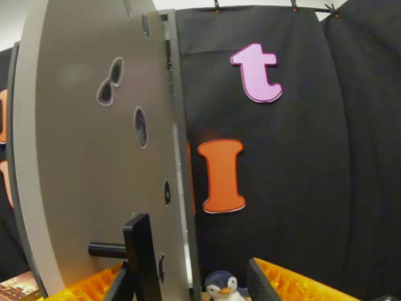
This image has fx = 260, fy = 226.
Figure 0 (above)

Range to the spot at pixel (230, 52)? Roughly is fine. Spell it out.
ninety-six centimetres

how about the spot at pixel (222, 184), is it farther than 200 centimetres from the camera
no

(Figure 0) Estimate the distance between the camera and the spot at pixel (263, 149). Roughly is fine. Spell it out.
ninety-four centimetres

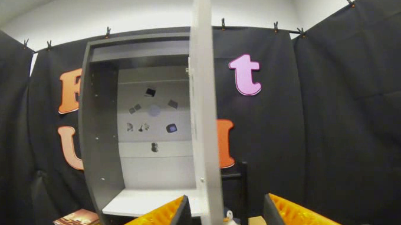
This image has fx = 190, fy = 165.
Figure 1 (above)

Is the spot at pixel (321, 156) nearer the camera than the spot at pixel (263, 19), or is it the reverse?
the spot at pixel (321, 156)

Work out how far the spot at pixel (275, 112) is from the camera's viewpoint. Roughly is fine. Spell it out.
one hundred three centimetres

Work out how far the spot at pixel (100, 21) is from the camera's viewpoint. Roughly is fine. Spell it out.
one hundred fourteen centimetres

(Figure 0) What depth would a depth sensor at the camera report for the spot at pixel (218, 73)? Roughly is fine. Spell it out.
ninety-six centimetres

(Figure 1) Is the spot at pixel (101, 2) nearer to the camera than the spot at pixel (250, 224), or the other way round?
the spot at pixel (250, 224)

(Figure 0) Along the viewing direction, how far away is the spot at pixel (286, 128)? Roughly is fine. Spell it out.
ninety-four centimetres

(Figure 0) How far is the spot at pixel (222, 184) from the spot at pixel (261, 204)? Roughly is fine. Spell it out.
eighteen centimetres

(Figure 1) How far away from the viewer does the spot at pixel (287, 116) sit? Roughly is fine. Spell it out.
one hundred two centimetres

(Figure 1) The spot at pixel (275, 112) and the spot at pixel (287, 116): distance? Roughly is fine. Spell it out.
eight centimetres

